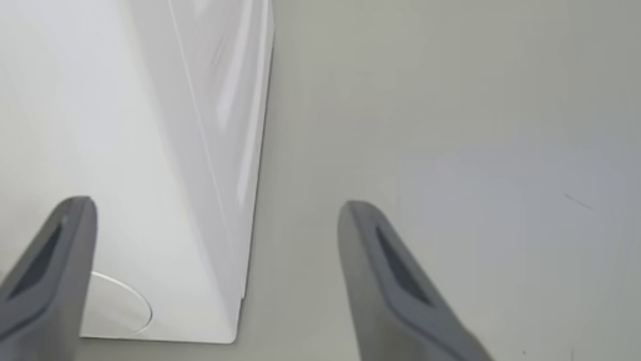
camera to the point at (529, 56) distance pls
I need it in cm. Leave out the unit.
68.9
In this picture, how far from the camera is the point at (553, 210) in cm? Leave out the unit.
56.4
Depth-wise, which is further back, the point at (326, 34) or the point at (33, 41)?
point at (326, 34)
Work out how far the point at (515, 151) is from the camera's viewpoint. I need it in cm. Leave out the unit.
60.8
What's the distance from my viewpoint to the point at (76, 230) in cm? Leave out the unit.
8.6
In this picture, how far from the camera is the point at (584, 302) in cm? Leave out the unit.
51.1
